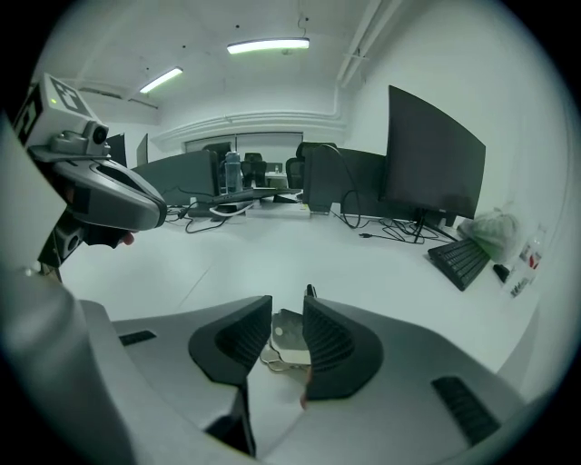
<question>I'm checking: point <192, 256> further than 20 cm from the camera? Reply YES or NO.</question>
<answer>YES</answer>
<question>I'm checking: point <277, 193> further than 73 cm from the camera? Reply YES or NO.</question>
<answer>NO</answer>
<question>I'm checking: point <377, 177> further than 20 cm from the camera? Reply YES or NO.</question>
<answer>YES</answer>
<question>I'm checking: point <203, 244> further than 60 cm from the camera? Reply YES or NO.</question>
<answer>NO</answer>
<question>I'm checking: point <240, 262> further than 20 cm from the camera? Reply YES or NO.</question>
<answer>YES</answer>
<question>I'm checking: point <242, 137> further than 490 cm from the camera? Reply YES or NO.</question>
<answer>NO</answer>
